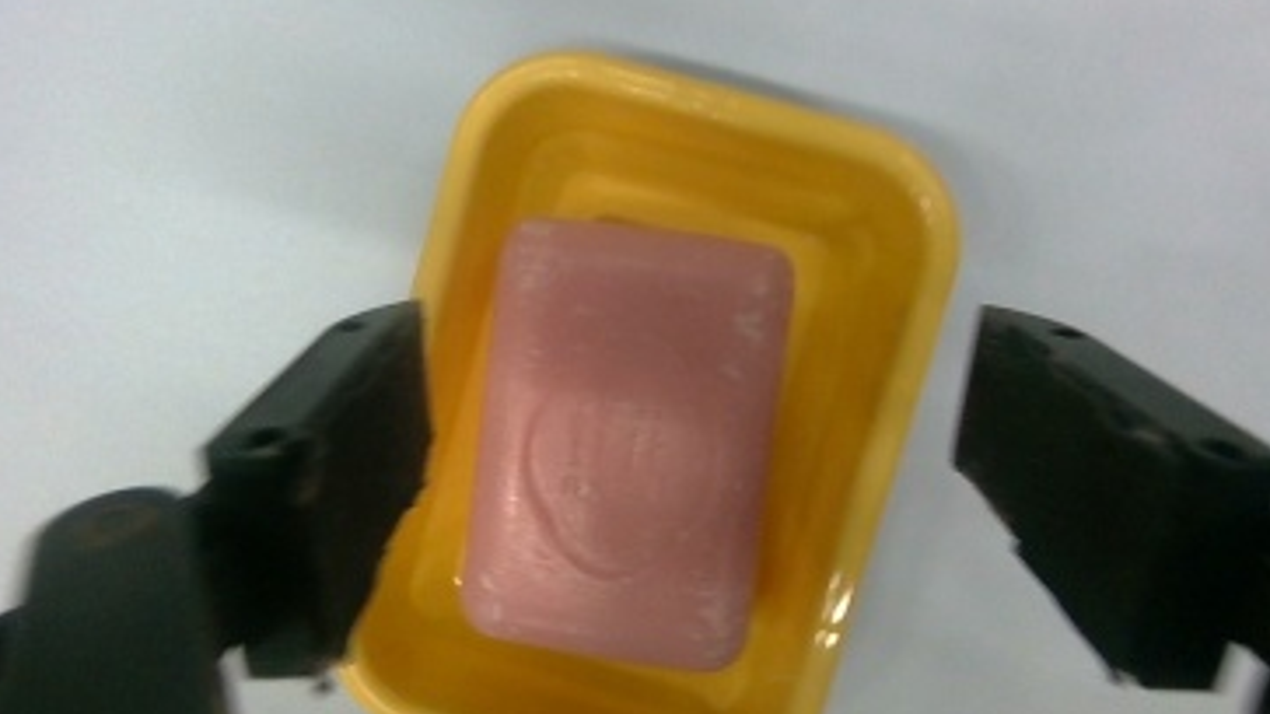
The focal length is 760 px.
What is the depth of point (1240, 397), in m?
0.164
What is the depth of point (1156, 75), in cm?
16.4
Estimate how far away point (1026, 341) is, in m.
0.090
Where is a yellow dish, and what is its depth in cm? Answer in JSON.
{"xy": [600, 138], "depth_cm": 15.0}
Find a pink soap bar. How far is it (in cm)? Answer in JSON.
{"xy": [641, 309], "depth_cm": 12.9}
